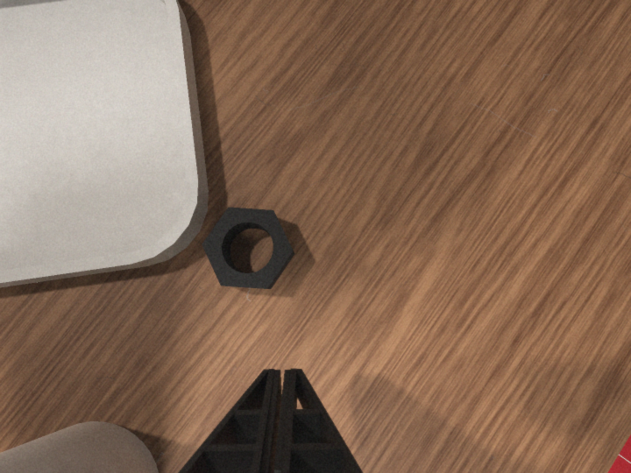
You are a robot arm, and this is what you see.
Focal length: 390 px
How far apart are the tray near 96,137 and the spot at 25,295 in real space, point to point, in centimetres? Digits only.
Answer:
7.6
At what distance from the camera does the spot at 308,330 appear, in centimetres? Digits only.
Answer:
17.2
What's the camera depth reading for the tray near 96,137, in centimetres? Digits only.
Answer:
17.8
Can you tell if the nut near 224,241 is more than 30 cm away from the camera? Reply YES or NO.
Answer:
NO.
